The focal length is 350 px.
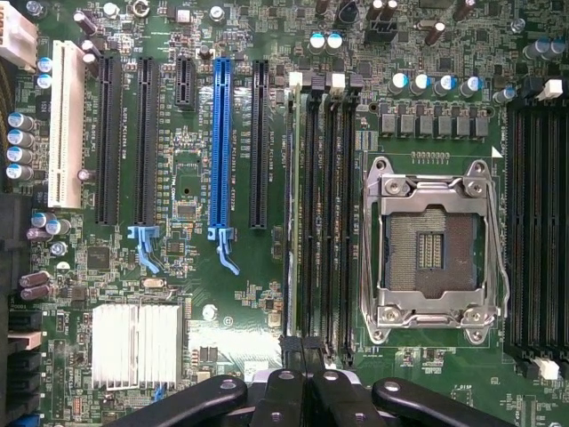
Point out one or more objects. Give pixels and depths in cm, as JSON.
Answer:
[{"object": "processor socket", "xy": [433, 250], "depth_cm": 19.4}, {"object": "ram", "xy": [289, 205], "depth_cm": 19.2}]

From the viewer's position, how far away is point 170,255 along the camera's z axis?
19.3 cm

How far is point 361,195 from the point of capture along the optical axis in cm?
19.5

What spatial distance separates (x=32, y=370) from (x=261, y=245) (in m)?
0.142

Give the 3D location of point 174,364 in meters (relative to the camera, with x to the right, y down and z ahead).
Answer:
(-0.057, 0.077, 0.183)

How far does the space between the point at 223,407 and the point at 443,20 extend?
224 mm

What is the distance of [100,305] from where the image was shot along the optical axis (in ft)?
0.608

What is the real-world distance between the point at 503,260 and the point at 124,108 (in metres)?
0.230

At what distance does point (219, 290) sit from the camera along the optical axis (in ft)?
0.635

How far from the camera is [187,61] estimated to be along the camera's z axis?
0.610ft

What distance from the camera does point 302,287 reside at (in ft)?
0.630

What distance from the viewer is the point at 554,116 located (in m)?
0.196

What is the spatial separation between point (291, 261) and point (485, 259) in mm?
109

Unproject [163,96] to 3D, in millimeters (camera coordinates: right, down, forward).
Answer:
(-67, -68, 195)

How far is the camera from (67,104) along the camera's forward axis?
0.181 metres
